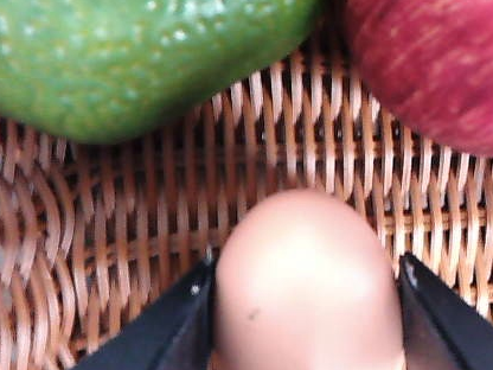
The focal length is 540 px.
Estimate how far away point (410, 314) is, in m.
0.10
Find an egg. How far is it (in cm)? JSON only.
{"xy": [311, 355], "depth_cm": 9.6}
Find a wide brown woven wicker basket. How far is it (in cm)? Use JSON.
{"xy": [50, 238], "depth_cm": 13.2}
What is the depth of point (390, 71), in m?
0.10
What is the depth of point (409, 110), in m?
0.10
